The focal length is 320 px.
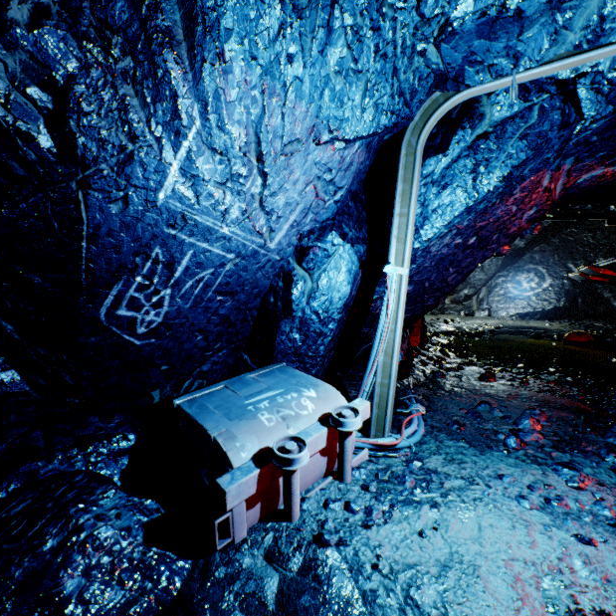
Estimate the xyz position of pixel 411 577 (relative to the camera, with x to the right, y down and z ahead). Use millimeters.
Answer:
(639, 1663, 1993)

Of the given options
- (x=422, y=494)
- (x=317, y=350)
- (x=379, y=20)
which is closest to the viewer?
(x=379, y=20)

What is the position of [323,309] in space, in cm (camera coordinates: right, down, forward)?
(18, 2, 372)

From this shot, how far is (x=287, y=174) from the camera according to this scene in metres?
2.90

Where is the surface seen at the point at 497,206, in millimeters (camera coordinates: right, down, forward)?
(2112, -1139, 3562)

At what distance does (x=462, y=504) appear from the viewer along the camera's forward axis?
264 cm

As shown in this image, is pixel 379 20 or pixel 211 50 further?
pixel 379 20

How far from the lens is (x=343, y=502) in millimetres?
2630

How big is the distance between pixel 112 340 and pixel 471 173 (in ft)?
12.6

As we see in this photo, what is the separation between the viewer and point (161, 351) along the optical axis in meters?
3.31

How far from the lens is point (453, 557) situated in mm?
2144

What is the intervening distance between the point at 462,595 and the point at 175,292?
9.88ft

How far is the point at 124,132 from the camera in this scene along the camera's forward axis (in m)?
2.02

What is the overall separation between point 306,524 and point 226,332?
210 centimetres

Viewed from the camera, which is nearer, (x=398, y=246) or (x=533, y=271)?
(x=398, y=246)

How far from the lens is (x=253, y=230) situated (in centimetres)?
305

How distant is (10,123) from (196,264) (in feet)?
4.80

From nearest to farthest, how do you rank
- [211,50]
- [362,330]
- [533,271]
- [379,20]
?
[211,50], [379,20], [362,330], [533,271]

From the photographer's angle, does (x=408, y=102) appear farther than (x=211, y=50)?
Yes

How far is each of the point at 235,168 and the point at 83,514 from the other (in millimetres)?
2665

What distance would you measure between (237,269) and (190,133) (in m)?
1.30

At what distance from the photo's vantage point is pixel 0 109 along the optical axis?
1.72 m

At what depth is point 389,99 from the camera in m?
2.81
